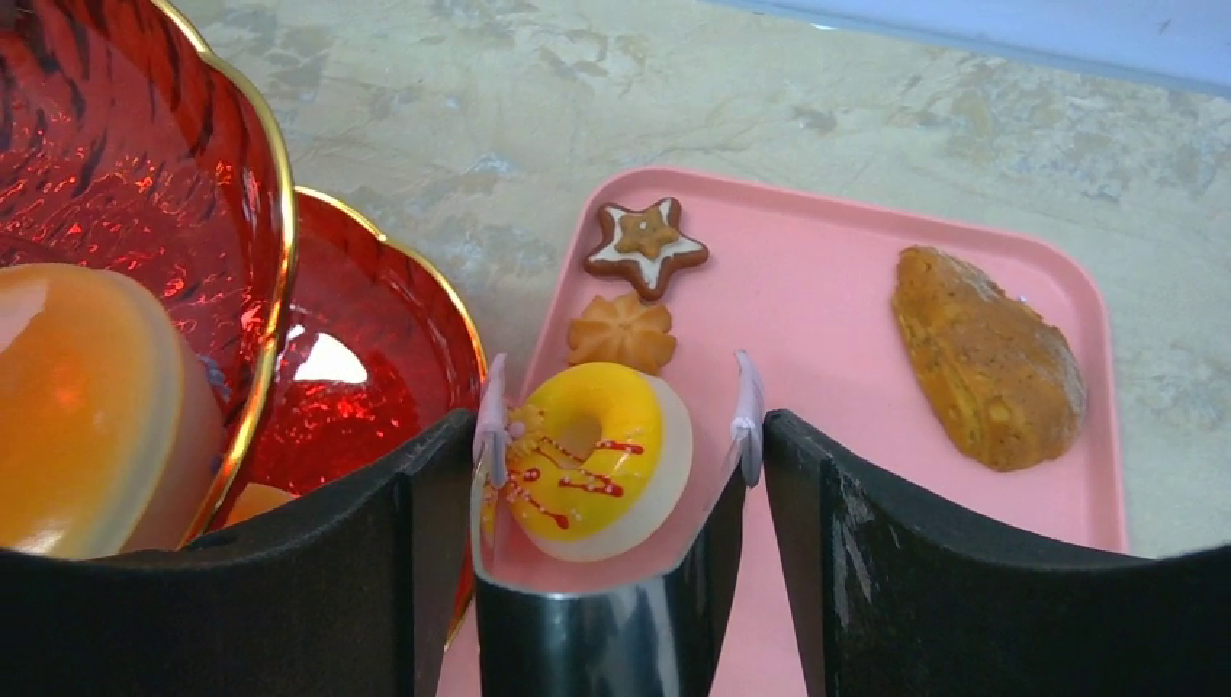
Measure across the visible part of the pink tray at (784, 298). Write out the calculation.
True span ≈ 22.2 cm
Edges: (557, 285), (1114, 403)
Apparent span = √((1114 - 557)² + (403 - 285)²) = 569 px
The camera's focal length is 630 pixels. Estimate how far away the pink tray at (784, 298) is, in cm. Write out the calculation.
Depth = focal length × true span / apparent span = 630 × 22.2 / 569 = 24.6 cm
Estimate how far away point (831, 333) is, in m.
0.263
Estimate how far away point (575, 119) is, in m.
0.313
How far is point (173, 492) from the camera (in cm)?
9.7
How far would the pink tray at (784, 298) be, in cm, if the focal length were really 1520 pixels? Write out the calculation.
Depth = focal length × true span / apparent span = 1520 × 22.2 / 569 = 59.3 cm
